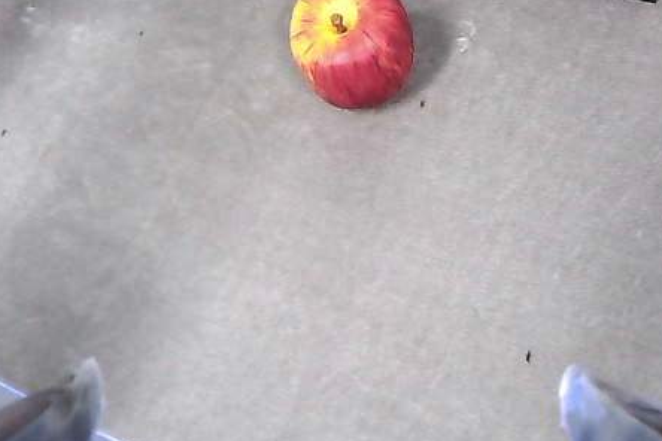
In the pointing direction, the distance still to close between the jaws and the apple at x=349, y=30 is 274 millimeters.
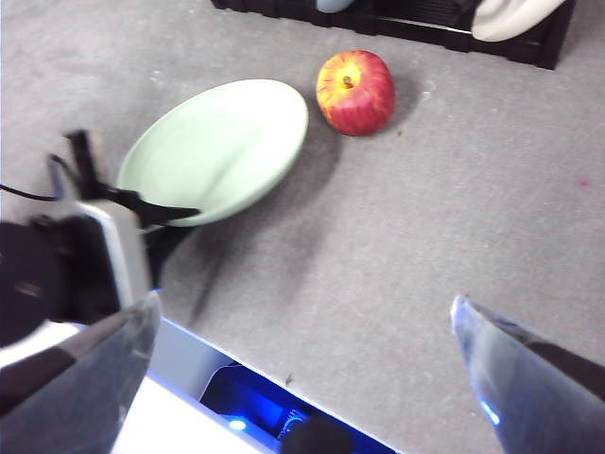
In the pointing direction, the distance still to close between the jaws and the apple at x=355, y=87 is 273 millimeters.
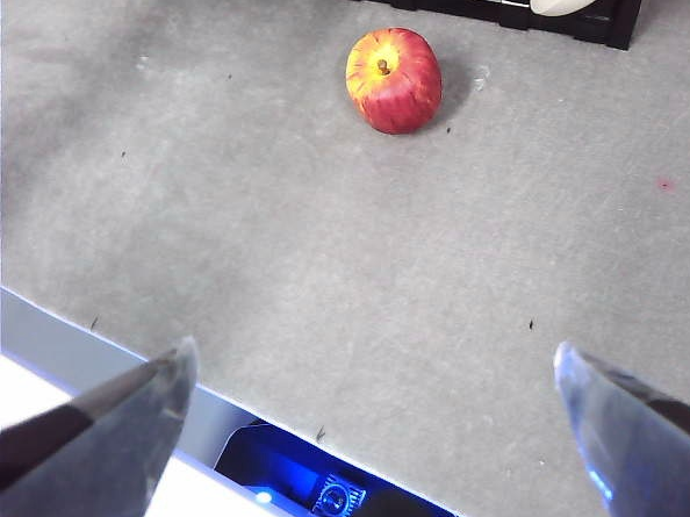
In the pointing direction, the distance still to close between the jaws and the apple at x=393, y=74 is 277 millimeters.
